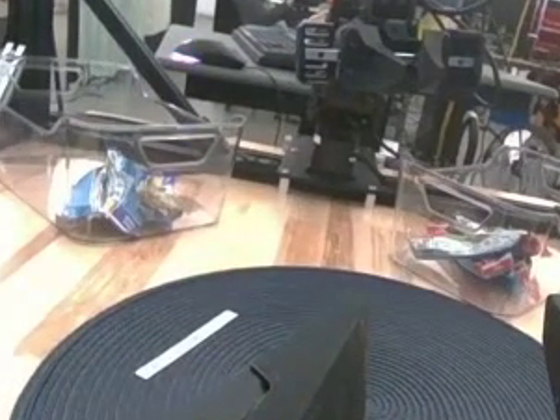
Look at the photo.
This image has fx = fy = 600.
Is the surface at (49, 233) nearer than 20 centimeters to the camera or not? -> No.
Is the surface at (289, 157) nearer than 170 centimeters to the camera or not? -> Yes.
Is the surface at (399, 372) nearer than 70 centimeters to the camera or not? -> Yes.
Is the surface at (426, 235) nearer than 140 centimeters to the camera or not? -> Yes.
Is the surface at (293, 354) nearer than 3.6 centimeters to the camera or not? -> No.
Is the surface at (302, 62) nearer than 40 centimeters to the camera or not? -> No.
